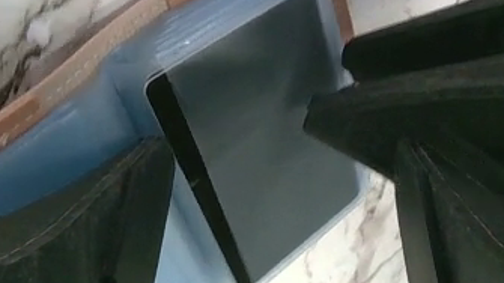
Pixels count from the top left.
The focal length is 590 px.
Are my fingertips within 5.2 centimetres of the dark blue-grey credit card @ x=267, y=124? Don't guess: give "absent" if it isn't shown.
Yes

